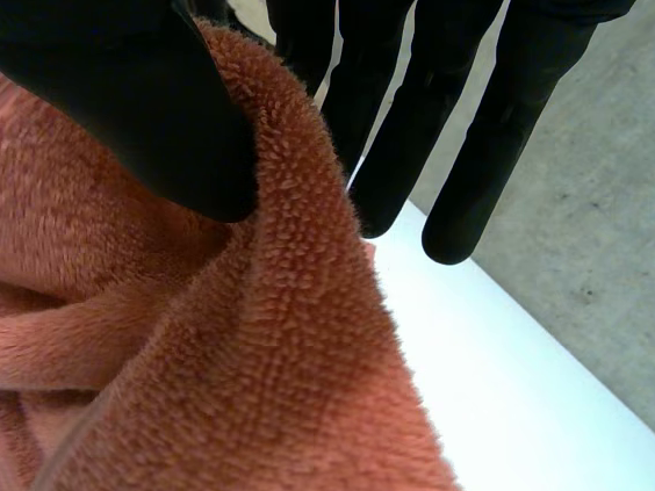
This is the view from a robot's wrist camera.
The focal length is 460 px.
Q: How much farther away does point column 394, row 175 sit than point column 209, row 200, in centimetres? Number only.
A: 5.5
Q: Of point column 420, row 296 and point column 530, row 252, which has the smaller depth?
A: point column 420, row 296
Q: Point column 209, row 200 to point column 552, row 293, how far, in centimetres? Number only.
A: 66.7
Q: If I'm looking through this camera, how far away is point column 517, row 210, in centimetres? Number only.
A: 67.6
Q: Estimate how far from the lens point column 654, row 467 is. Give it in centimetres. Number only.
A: 50.5
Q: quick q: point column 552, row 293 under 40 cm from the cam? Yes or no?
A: No.
